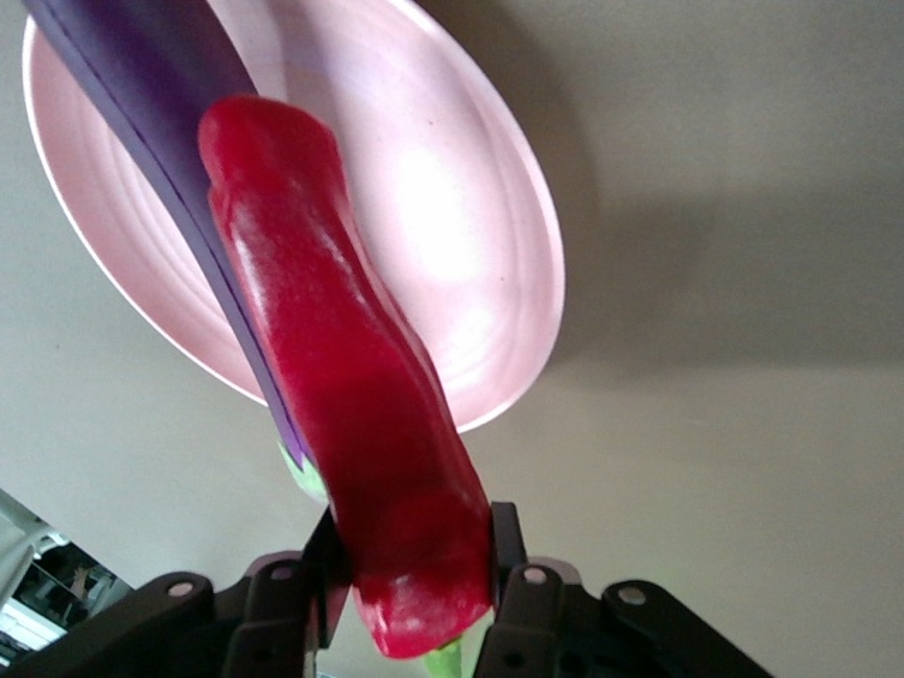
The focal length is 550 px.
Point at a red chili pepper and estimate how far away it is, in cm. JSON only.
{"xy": [356, 375], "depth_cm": 11.6}
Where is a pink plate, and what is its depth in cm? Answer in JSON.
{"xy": [449, 194], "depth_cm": 17.8}
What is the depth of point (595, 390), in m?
0.226
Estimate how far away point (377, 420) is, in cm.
12.0
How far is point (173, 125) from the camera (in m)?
0.132
